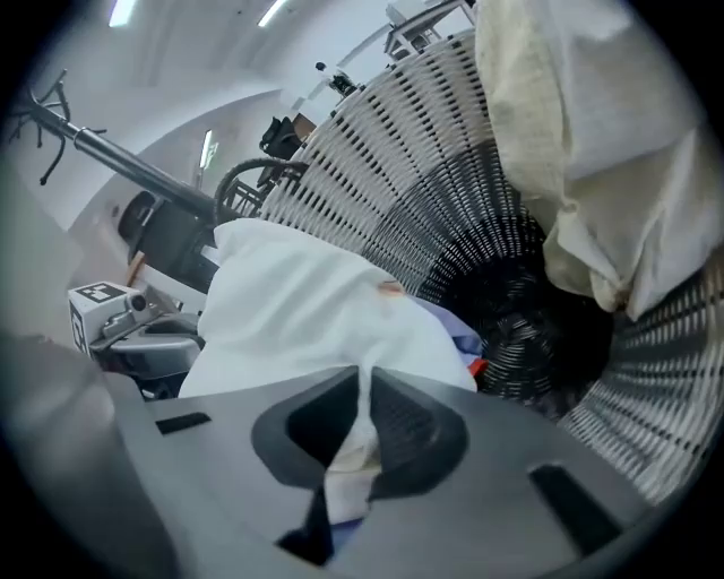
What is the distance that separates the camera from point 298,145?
1.27m

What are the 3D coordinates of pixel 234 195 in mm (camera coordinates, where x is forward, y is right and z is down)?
(1621, -1567, -1099)

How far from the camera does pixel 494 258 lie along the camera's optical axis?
28.1 centimetres

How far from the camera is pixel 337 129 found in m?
0.15

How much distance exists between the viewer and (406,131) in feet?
0.54

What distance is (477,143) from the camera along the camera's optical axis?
6.46 inches

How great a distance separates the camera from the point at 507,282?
272 millimetres

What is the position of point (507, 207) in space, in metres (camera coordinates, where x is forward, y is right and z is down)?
(0.222, 0.240, -0.132)

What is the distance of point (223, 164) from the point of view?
3.70 metres

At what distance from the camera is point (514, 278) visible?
10.43 inches

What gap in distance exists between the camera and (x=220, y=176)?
12.879ft
